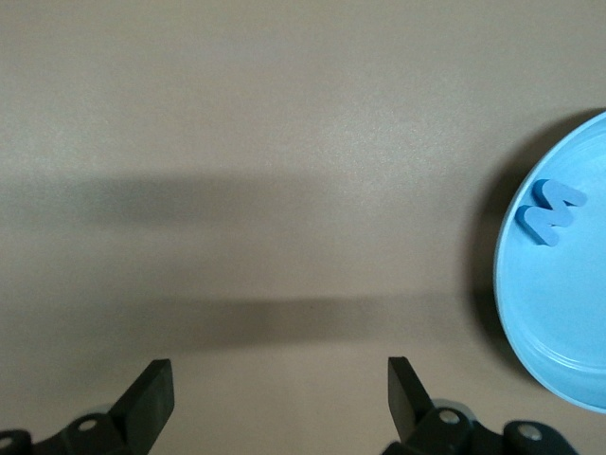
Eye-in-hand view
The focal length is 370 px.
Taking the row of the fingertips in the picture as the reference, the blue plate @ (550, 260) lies above it.
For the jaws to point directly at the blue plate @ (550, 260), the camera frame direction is up.
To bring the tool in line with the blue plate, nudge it right.
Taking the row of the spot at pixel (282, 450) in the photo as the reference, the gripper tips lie above it.
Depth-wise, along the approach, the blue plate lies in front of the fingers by 7.6 centimetres.
